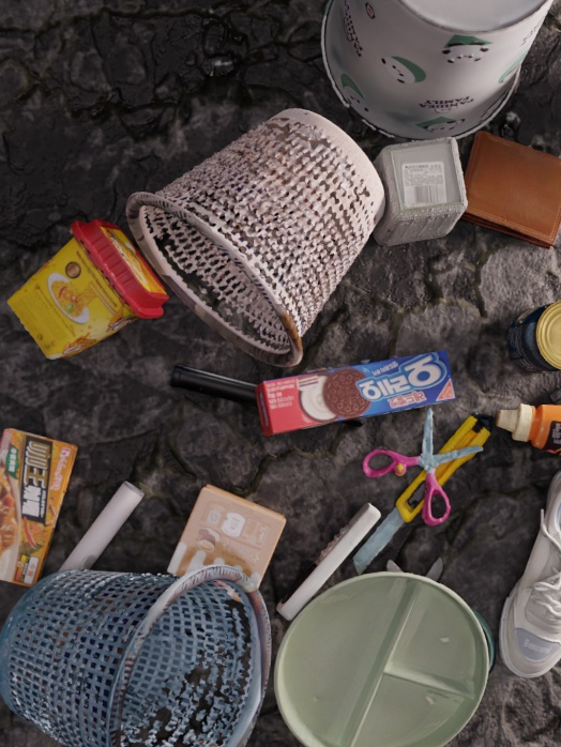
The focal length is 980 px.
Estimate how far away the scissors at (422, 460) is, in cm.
107.3
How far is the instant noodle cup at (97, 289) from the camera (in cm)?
100.8
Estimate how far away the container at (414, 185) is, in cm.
104.2
